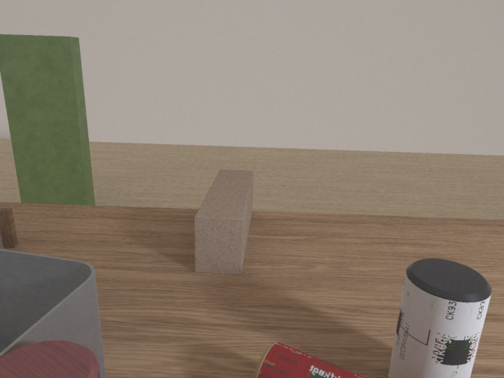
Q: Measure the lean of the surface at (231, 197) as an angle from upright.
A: 90°
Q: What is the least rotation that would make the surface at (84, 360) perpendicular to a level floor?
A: 90°
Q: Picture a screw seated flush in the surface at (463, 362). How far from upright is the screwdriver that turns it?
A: 90°
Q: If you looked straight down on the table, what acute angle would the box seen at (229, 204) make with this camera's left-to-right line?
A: 86°
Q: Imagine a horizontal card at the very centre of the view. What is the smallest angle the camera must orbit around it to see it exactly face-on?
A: 72°
